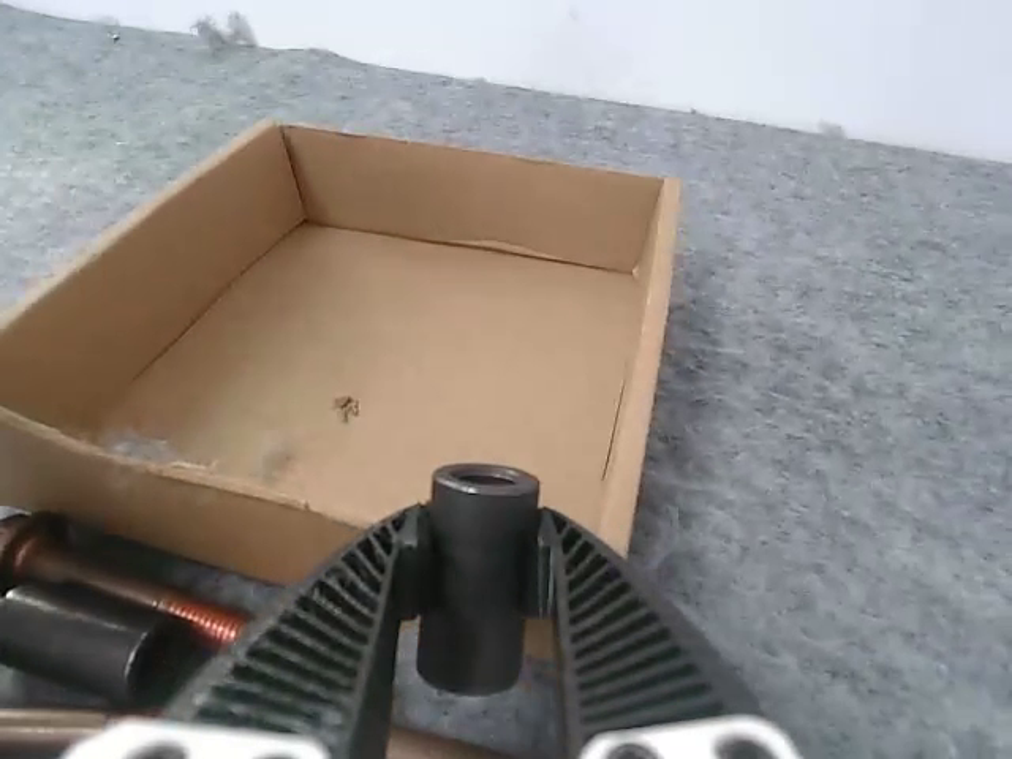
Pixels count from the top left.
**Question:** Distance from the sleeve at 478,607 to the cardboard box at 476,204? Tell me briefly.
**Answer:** roughly 18.1 centimeters

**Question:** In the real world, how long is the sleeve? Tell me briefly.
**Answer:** Looks like 3.7 centimeters.

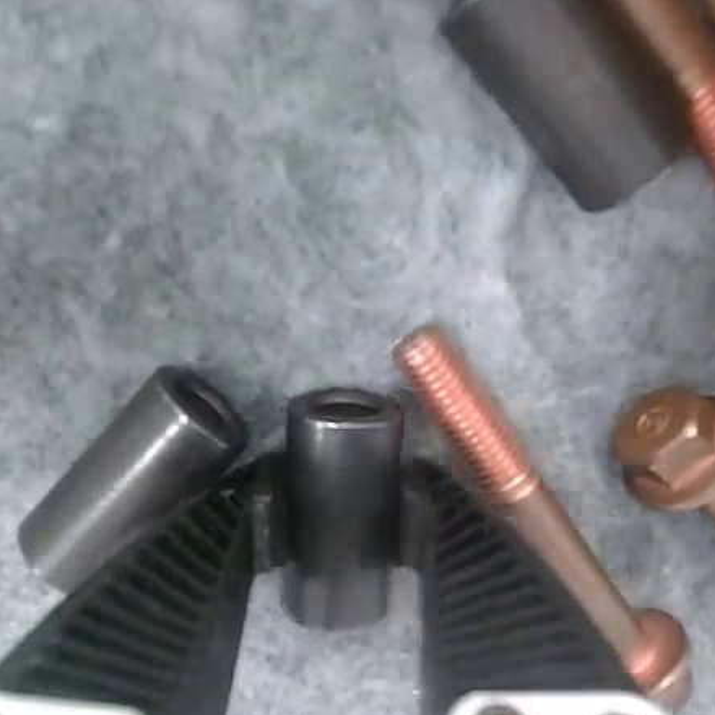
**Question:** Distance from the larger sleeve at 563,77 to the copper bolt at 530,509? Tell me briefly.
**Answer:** roughly 6.7 centimeters

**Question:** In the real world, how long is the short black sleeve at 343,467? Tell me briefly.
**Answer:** Looks like 3.8 centimeters.

